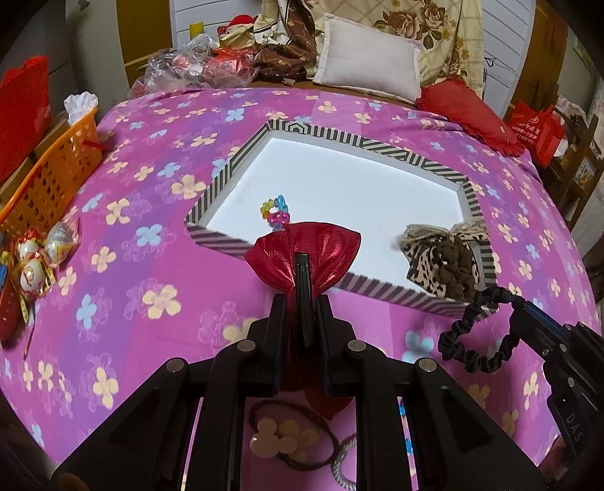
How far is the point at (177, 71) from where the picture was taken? 54.4 cm
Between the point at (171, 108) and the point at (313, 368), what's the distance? 63.7 cm
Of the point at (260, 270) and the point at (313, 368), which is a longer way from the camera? the point at (260, 270)
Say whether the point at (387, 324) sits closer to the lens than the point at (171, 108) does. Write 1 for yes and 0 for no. 1
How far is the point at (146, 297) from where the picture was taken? 19.4 cm
